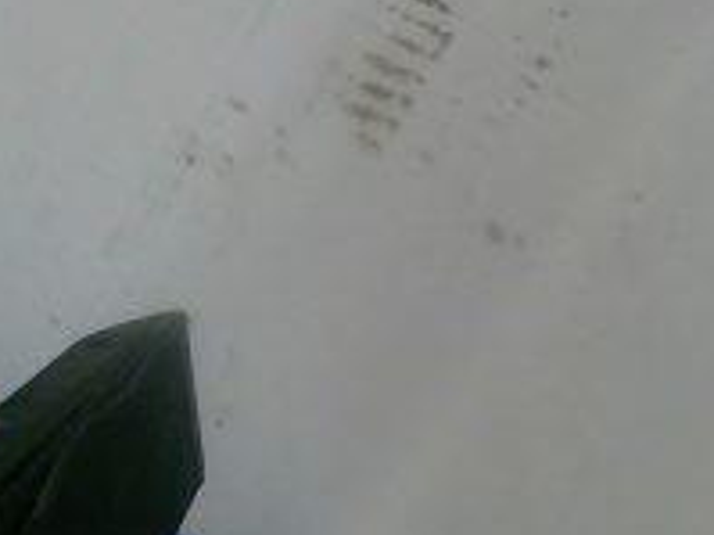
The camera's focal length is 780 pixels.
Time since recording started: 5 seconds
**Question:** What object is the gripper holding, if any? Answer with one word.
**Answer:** Nothing

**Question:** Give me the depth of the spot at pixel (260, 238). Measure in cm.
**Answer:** 34.7

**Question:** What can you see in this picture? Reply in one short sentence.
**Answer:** A dark gripper tip and a pale surface with brownish smudges.

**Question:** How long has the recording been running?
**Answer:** 5 seconds

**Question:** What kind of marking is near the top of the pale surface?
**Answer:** A row of short brownish streaks

